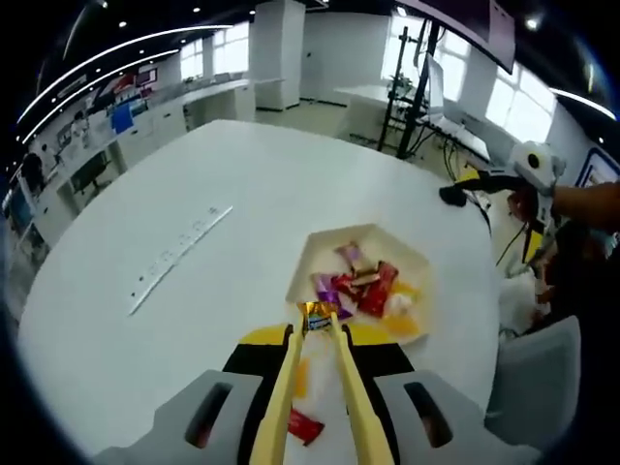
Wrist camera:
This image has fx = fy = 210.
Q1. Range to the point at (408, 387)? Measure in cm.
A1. Roughly 5.0 cm

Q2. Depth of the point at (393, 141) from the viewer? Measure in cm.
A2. Roughly 264.1 cm

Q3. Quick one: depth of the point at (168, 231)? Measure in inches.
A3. Roughly 13.2 in

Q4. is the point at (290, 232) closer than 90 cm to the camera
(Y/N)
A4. Y

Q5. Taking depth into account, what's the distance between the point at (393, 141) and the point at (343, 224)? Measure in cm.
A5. Roughly 285.6 cm

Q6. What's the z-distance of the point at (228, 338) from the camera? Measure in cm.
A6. Roughly 22.5 cm

